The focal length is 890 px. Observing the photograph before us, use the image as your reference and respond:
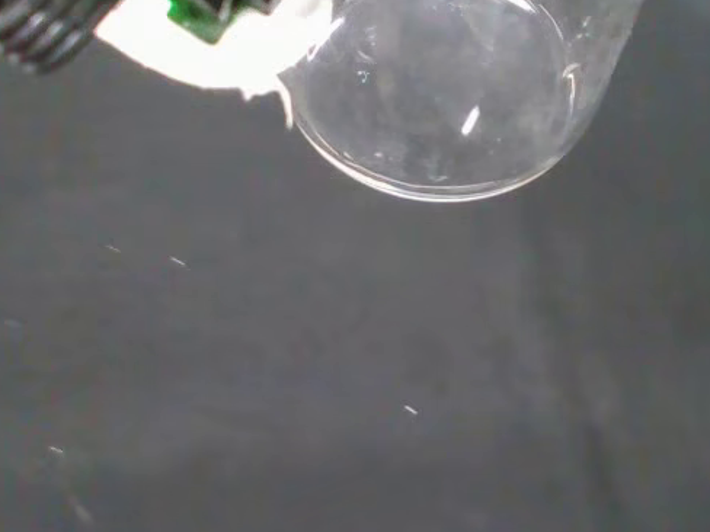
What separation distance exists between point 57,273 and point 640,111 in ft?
0.771

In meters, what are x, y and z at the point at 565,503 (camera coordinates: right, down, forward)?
(0.064, 0.072, 0.270)

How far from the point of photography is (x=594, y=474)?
0.276 meters

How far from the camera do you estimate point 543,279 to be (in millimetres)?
314

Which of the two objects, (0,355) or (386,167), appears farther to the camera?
(386,167)

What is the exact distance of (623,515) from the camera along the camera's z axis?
0.269 metres

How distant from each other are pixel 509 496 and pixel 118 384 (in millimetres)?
125

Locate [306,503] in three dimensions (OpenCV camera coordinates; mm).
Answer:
(-14, 70, 264)

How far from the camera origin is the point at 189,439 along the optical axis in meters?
0.272

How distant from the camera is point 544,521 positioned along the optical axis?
267mm

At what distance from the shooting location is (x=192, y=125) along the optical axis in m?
0.340

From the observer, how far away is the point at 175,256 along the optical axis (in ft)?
1.008

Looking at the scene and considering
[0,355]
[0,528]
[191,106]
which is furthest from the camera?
[191,106]

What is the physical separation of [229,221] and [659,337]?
0.155 meters

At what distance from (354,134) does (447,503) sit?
0.480 feet

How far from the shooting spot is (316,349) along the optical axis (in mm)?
292

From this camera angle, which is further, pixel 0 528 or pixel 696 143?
pixel 696 143

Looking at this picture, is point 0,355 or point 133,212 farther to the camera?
point 133,212

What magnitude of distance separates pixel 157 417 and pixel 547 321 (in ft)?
0.435

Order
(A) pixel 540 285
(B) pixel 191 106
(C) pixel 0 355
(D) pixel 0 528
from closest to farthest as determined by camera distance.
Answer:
(D) pixel 0 528 → (C) pixel 0 355 → (A) pixel 540 285 → (B) pixel 191 106

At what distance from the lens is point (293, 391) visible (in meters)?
0.283

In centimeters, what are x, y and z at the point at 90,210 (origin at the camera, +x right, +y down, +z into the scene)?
(-9.2, -2.0, 31.6)

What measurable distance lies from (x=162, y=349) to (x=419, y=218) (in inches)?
4.05
